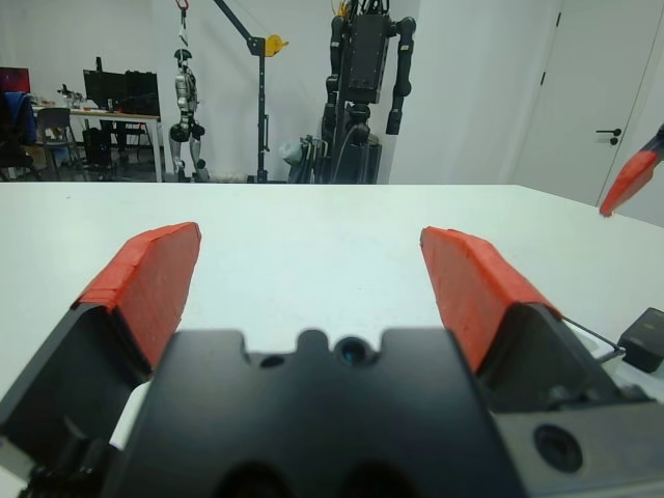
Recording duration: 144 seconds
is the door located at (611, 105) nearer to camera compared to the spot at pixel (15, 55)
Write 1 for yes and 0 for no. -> 1
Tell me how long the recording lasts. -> The recording lasts 144 seconds.
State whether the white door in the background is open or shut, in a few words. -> It is shut.
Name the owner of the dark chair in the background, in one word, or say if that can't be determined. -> Unknown
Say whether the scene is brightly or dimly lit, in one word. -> Brightly
